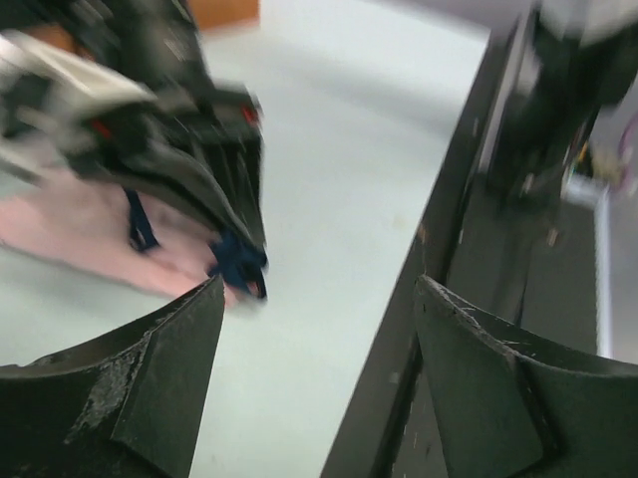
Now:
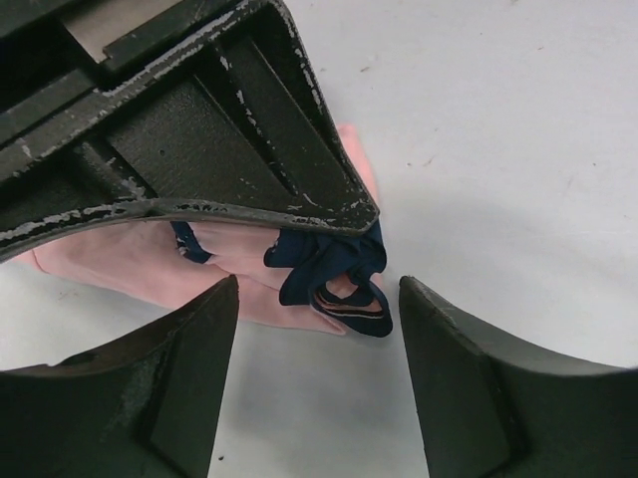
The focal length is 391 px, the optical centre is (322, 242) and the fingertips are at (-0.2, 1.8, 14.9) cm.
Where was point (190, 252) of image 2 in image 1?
[143, 239]
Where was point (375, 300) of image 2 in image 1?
[255, 281]
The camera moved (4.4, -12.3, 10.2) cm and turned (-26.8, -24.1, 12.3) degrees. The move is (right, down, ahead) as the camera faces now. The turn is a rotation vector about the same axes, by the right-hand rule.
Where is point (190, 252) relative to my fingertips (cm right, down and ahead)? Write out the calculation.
Same point in image 1: (143, 239)
Lens distortion: small
Without the rotation = (143, 239) rotated by (26.8, 24.1, -12.3) degrees = (295, 73)
Parallax in y = 73 - 252 = -179 px
Pixels from centre = 73 - 242 = -169 px
Depth = (focal length * move down - pixels from centre * move ahead) / parallax = (391 * (-12.3) - (-169) * 10.2) / (-179) = (-4809.3 - (-1723.8)) / (-179) = -3085.5 / (-179) = 17.2 cm
Right of the camera = (x - centre x) * depth / focal length = (190 - 322) * 17.2 / 391 = -5.8 cm
Down from the camera = (y - centre y) * depth / focal length = (252 - 242) * 17.2 / 391 = 0.4 cm
From the fingertips = (right, down, depth) - fingertips = (-5.8, 0.4, 17.2) - (-0.2, 1.8, 14.9) = (-5.6, -1.4, 2.3) cm
Between the fingers? no
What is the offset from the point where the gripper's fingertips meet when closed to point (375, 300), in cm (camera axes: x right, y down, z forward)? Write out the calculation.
Same point in image 1: (255, 281)
Lens distortion: small
Without the rotation = (255, 281) rotated by (26.8, 24.1, -12.3) degrees = (414, 84)
Parallax in y = 84 - 300 = -216 px
Pixels from centre = 84 - 242 = -158 px
Depth = (focal length * move down - pixels from centre * move ahead) / parallax = (391 * (-12.3) - (-158) * 10.2) / (-216) = (-4809.3 - (-1611.6)) / (-216) = -3197.7 / (-216) = 14.8 cm
Right of the camera = (x - centre x) * depth / focal length = (375 - 322) * 14.8 / 391 = 2.0 cm
Down from the camera = (y - centre y) * depth / focal length = (300 - 242) * 14.8 / 391 = 2.2 cm
From the fingertips = (right, down, depth) - fingertips = (2.0, 2.2, 14.8) - (-0.2, 1.8, 14.9) = (2.2, 0.4, -0.1) cm
Between the fingers? maybe
